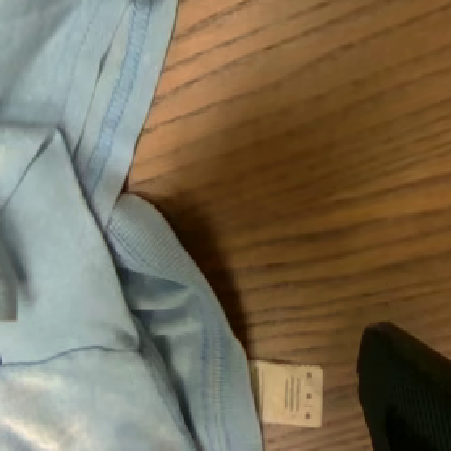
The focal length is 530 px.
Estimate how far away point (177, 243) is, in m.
0.193
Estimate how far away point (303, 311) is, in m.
0.201
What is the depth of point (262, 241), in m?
0.199
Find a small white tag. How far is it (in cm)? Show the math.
Position in the image: (286, 383)
Edges: (254, 393), (322, 393)
Apparent size = 322 - 254 = 68 px
True size ≈ 2.6 cm
Distance = focal length · true size / apparent size = 530 · 2.6 / 68 = 20.3 cm
